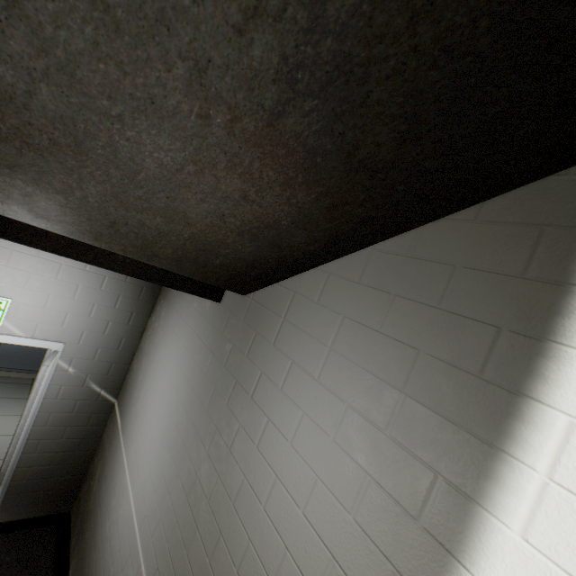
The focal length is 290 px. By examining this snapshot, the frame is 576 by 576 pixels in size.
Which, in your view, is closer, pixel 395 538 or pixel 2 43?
pixel 2 43

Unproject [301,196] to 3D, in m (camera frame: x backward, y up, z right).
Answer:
(-1.06, 0.34, 0.05)

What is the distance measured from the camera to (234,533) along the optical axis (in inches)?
57.6

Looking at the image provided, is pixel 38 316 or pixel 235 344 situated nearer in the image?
pixel 235 344

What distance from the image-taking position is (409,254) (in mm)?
1197

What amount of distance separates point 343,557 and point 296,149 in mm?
1407

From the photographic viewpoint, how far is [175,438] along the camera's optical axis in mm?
2209

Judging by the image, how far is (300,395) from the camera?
55.5 inches

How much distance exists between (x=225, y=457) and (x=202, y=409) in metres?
0.44

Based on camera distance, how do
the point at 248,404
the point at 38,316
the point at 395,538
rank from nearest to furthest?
the point at 395,538 → the point at 248,404 → the point at 38,316

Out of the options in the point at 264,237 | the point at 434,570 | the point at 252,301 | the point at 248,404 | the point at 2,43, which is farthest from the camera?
the point at 252,301

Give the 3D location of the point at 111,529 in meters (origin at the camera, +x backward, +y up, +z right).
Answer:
(-2.59, -2.17, -1.59)

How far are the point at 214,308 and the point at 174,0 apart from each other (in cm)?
198

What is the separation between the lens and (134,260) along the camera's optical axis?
74.2 inches

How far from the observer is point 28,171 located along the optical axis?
1.01 meters

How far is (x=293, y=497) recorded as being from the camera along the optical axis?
4.15 ft

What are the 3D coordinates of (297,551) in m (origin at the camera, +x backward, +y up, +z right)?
(-1.18, -1.08, 0.04)

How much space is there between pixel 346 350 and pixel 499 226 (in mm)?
734

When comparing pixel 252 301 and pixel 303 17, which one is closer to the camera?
pixel 303 17

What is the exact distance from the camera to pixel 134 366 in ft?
11.4

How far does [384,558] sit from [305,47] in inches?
57.6

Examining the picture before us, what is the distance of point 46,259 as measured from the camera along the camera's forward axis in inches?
113

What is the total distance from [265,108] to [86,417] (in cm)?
412
